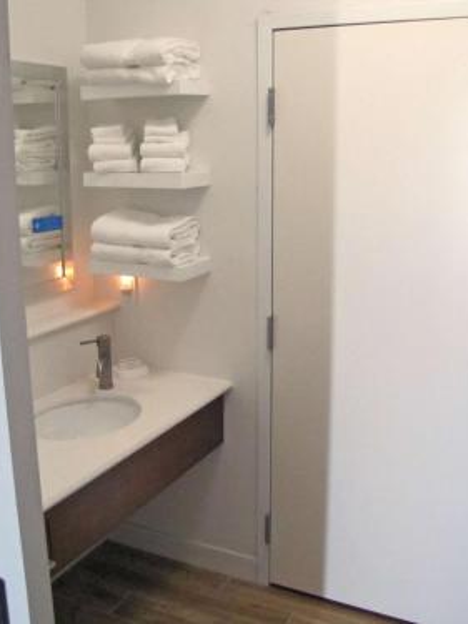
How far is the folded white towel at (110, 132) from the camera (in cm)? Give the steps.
Edge pixels: (89, 134), (131, 133)
Real size ≈ 14.4 cm
Size in pixels = √((131 − 89)² + (134 − 133)²) = 42 px
Focal length ≈ 680 px
Depth = focal length × real size / size in pixels = 680 × 14.4 / 42 = 233.1 cm
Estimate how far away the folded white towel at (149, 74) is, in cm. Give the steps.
Edge pixels: (83, 80), (200, 72)
Real size ≈ 38.9 cm
Size in pixels = √((200 − 83)² + (80 − 72)²) = 117 px
Depth = focal length × real size / size in pixels = 680 × 38.9 / 117 = 226.1 cm
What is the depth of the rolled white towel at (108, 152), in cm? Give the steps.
Edge pixels: (87, 153), (133, 149)
Real size ≈ 16.4 cm
Size in pixels = √((133 − 87)² + (153 − 149)²) = 46 px
Depth = focal length × real size / size in pixels = 680 × 16.4 / 46 = 242.4 cm
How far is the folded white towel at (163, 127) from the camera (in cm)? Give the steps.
Edge pixels: (142, 129), (179, 127)
Real size ≈ 12.8 cm
Size in pixels = √((179 − 142)² + (129 − 127)²) = 37 px
Depth = focal length × real size / size in pixels = 680 × 12.8 / 37 = 235.2 cm
